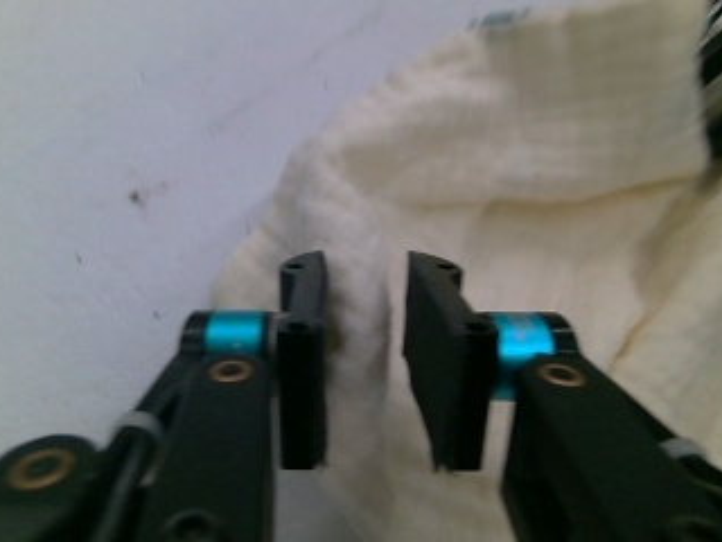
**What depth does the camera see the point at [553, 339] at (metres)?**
Estimated at 0.080 metres.

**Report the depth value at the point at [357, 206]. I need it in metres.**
Looks like 0.116 metres.

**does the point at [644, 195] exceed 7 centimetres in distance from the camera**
Yes.

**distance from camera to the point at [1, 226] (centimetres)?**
Around 14.3 centimetres.

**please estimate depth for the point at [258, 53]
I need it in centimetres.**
It's 19.9 centimetres away.

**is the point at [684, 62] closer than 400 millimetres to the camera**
Yes.

